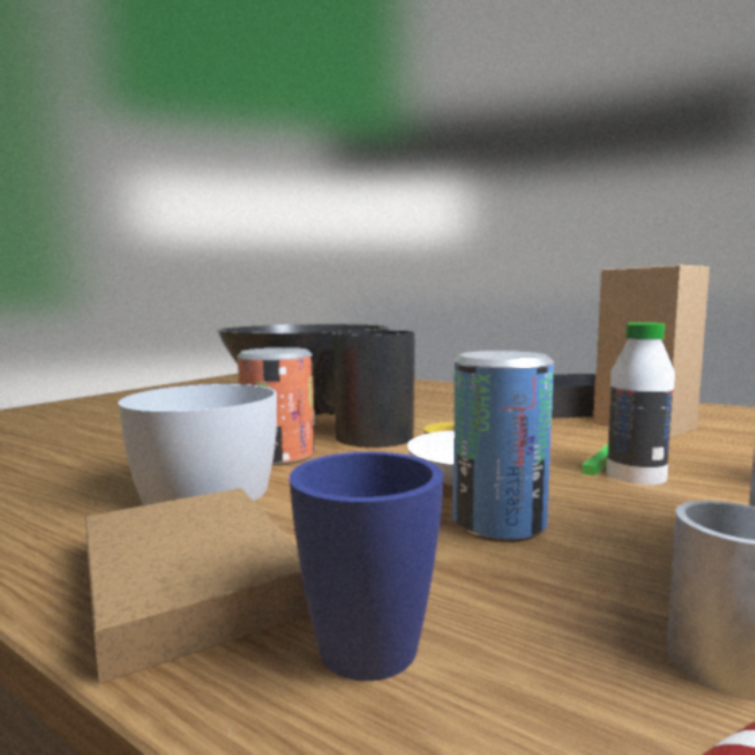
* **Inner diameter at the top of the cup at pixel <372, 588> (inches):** 2.3 inches
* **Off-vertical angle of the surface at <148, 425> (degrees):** 2 deg
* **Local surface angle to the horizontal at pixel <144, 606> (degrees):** 0 deg
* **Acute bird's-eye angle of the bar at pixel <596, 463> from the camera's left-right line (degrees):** 52 deg
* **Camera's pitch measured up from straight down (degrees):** 82 deg
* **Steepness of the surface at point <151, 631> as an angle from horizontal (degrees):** 90 deg
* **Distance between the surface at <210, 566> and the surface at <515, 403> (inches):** 7.9 inches
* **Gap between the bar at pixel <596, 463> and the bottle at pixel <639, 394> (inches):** 0.2 inches
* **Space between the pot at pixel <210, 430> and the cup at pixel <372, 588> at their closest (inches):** 6.1 inches
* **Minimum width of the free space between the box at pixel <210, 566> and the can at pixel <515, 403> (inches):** 4.8 inches
